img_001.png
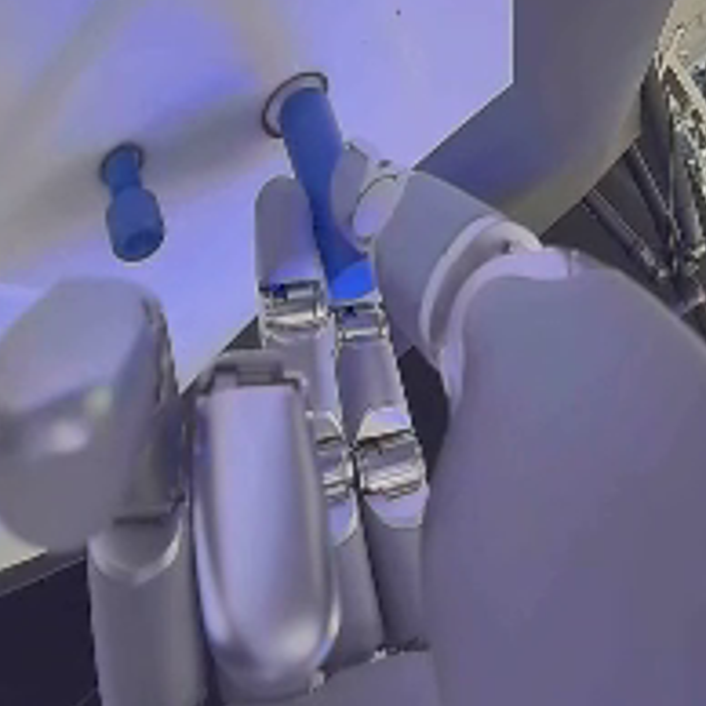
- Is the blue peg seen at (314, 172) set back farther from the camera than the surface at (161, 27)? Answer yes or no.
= Yes.
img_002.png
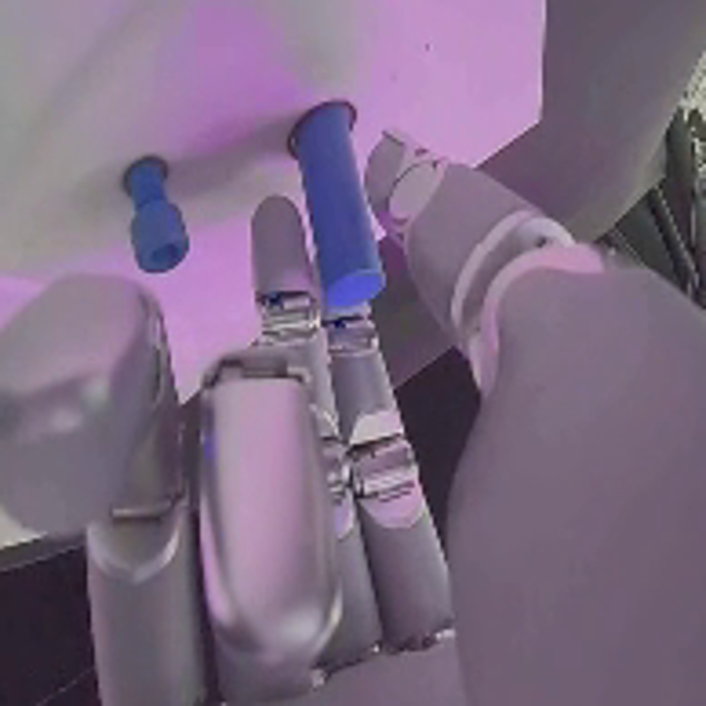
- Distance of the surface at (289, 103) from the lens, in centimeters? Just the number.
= 12.8
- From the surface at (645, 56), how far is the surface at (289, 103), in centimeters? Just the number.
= 20.7
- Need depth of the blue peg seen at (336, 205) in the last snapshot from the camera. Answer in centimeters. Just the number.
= 12.6
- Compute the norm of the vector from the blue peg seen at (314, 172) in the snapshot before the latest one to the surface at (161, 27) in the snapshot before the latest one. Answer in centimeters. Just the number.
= 4.9
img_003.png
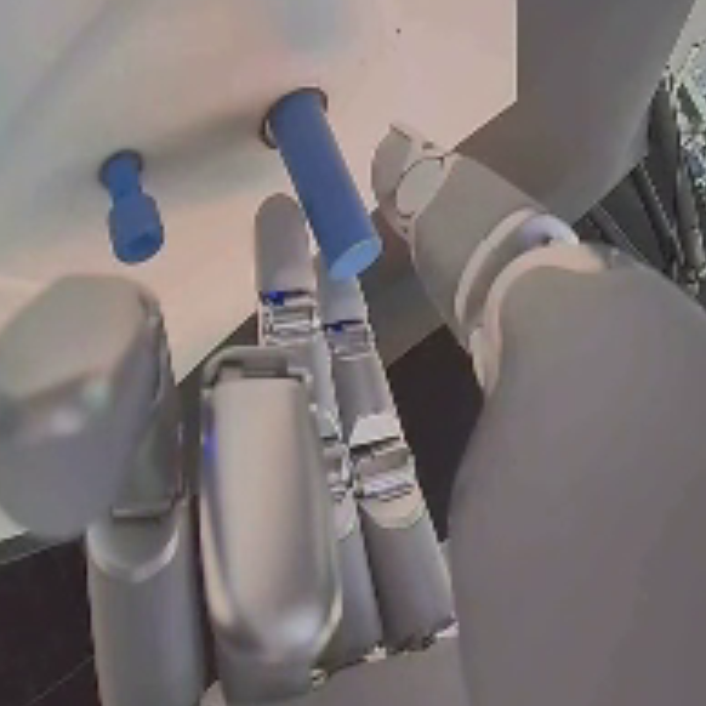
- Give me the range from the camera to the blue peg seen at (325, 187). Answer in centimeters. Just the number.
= 13.0
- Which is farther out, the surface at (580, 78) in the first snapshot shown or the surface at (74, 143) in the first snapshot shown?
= surface at (580, 78) in the first snapshot shown
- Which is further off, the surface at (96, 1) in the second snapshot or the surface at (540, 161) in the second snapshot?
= surface at (540, 161) in the second snapshot
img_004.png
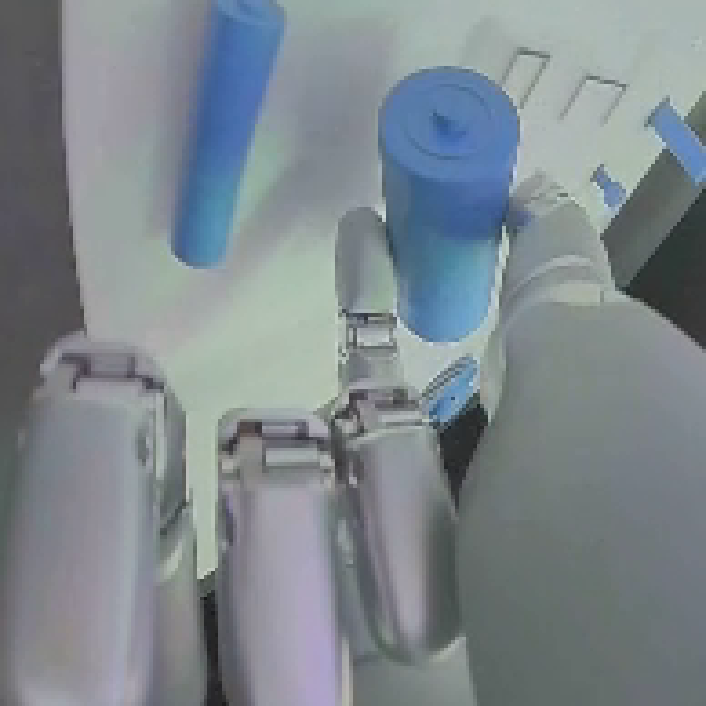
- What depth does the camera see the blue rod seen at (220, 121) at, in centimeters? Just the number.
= 9.1
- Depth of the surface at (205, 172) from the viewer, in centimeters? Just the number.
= 9.9
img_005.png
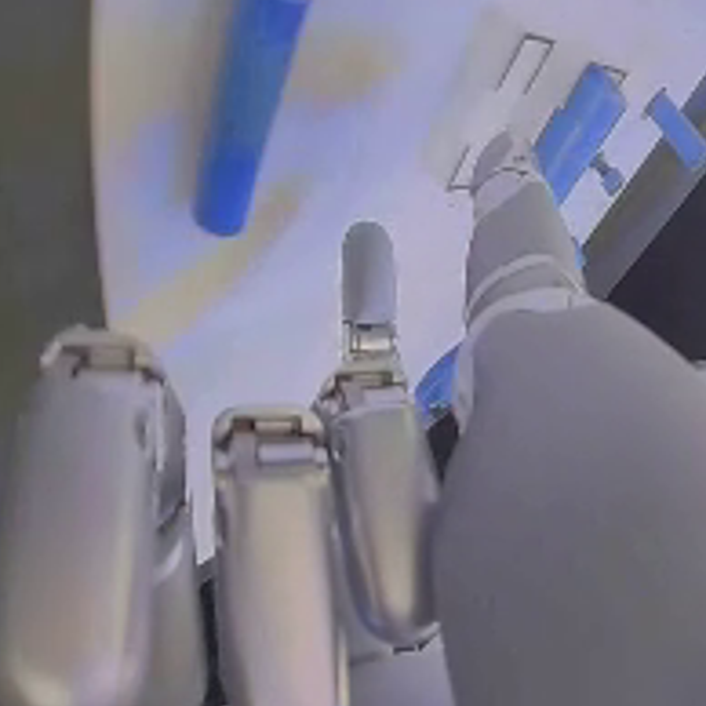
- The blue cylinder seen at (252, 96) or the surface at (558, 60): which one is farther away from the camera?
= surface at (558, 60)
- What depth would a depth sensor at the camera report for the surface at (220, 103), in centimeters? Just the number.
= 9.7
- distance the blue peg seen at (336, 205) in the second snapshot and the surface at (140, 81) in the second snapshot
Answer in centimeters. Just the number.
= 5.4
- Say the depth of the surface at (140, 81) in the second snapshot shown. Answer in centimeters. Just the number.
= 9.8
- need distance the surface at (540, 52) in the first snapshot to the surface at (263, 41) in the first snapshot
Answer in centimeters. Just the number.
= 15.4
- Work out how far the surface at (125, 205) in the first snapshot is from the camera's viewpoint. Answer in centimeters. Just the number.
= 11.0
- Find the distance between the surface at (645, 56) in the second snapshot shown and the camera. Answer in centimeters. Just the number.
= 21.4
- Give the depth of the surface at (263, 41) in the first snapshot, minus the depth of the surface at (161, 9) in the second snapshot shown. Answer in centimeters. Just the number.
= 3.0
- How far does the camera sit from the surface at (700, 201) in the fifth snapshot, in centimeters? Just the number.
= 60.7
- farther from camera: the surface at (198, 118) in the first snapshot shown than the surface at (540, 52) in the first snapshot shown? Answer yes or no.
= No.
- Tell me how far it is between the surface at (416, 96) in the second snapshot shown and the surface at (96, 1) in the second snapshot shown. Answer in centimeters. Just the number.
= 10.5
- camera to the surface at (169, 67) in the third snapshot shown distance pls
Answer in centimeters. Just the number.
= 10.6
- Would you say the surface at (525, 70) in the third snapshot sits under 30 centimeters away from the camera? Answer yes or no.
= Yes.
